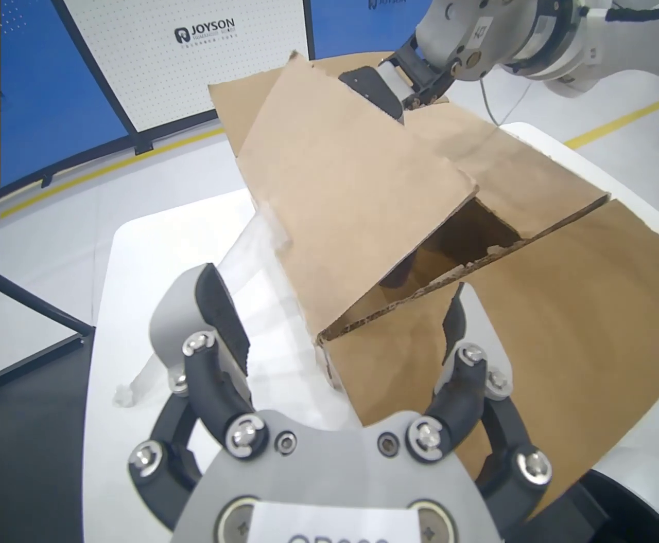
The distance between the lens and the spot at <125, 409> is 27.8 centimetres.
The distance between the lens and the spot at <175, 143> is 196.7 centimetres.
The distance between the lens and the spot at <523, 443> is 6.7 centimetres.
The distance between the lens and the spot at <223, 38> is 164.4 centimetres.
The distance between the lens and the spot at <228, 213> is 46.5 centimetres.
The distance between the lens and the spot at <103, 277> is 116.9 centimetres.
